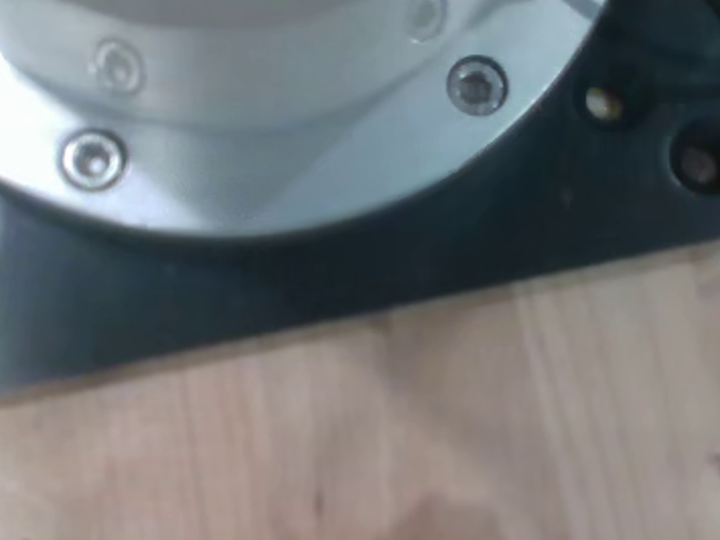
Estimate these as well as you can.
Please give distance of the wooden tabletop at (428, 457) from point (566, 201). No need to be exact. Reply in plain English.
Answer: ~43 millimetres
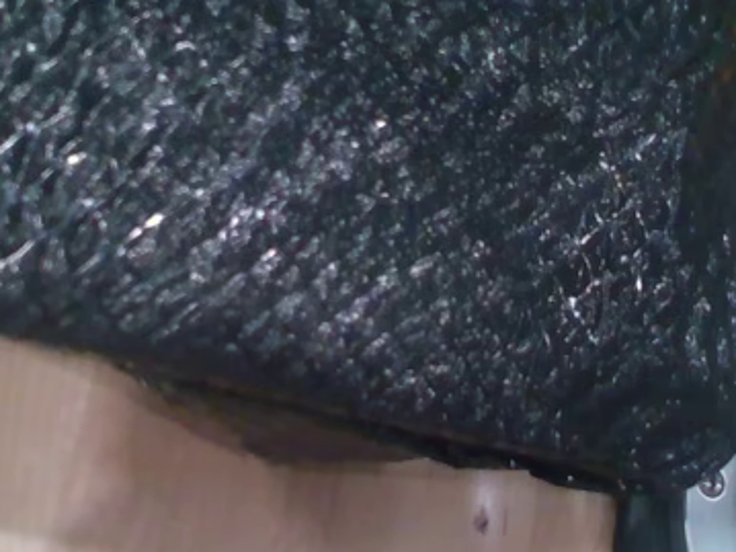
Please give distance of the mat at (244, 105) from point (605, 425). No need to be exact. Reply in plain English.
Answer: ~99 millimetres
